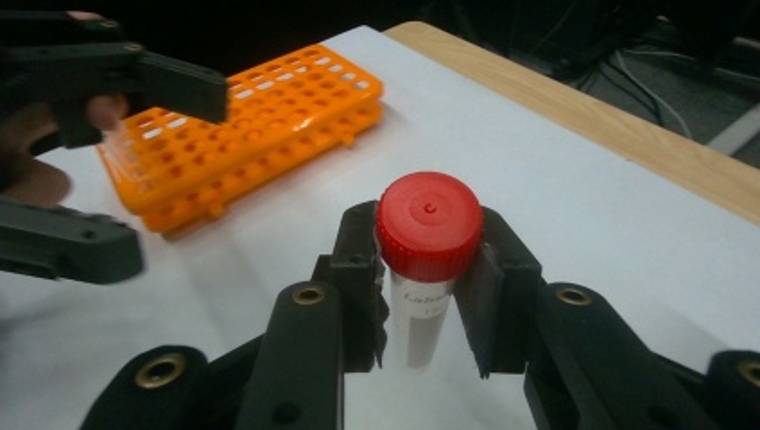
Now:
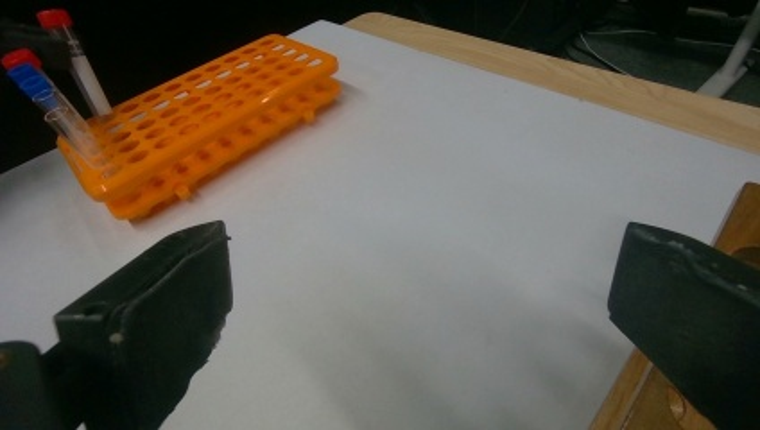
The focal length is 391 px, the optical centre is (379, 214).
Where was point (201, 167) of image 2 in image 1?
[236, 184]
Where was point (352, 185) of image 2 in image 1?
hidden
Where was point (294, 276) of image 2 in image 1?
hidden
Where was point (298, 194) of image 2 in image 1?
[332, 226]
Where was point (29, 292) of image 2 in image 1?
[58, 296]
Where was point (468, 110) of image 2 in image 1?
[511, 154]
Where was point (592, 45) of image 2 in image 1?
[627, 64]
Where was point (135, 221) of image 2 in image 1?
[166, 234]
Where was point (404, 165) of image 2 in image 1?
hidden
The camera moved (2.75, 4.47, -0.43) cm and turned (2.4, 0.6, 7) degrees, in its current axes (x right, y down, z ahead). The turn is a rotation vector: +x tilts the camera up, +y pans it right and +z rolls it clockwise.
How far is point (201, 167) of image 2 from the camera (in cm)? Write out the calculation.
Same point in image 1: (236, 184)
Lens distortion: small
Corrected for the turn = (236, 184) rotated by (-2.4, -0.6, -7) degrees = (230, 218)
Shift in y = 218 − 167 = 51 px
Pixels from centre = 218 − 214 = 4 px
Depth = (focal length × move down − pixels from centre × move ahead) / shift = (391 × 4.47 − 4 × (-0.43)) / 51 = (1747.77 − (-1.72)) / 51 = 1749.49 / 51 = 34.3 cm
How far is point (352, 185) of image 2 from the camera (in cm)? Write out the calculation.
Same point in image 1: hidden, so can't triangulate
Estimated depth ≈ 32.2 cm
